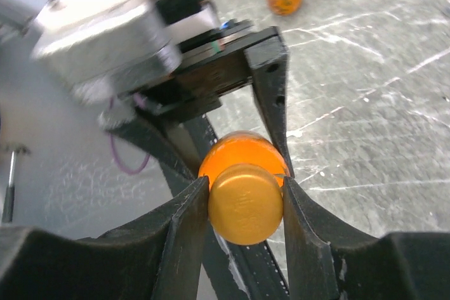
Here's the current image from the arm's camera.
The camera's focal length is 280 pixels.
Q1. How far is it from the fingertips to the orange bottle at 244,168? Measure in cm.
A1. approx. 1.1cm

